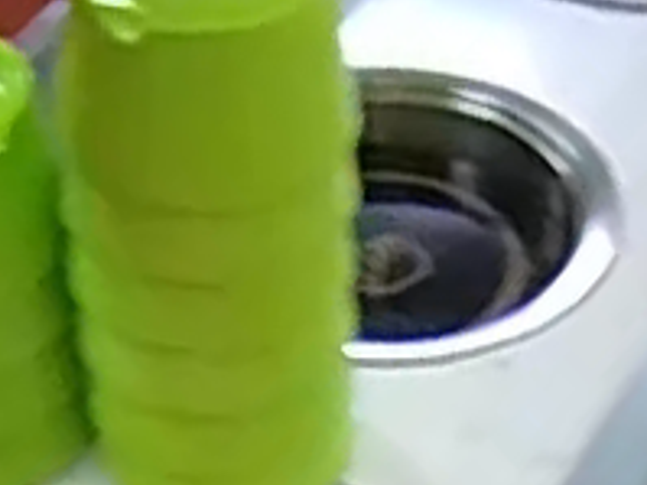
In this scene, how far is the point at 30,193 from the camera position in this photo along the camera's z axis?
0.68 metres

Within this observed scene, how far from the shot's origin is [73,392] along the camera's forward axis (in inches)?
29.42

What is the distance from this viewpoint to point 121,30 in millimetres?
614

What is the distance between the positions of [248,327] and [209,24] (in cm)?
13.5

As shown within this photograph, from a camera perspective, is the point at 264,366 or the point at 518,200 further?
the point at 518,200

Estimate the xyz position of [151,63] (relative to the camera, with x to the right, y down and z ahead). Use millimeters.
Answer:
(-57, -60, 610)

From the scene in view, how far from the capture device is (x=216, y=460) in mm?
713

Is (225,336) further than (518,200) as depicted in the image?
No

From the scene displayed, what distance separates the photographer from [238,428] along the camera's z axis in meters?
0.70

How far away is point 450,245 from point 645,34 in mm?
231

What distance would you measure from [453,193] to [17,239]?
33.0cm

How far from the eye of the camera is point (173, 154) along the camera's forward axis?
0.63m

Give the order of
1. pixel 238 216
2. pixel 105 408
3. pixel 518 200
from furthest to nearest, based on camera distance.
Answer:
pixel 518 200, pixel 105 408, pixel 238 216

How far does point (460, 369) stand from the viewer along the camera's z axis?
0.81 meters

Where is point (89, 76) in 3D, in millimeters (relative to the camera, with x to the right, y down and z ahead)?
(-81, -57, 630)

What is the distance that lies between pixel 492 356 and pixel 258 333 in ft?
0.53

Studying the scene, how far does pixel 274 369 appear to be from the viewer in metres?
0.71

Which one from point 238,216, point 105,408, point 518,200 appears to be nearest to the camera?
point 238,216

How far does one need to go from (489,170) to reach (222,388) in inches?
12.34

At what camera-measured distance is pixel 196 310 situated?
2.208 feet

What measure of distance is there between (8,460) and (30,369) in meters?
0.06

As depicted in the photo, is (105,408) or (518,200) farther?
(518,200)

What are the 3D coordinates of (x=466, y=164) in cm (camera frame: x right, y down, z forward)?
(7.6, -4.1, 97.4)
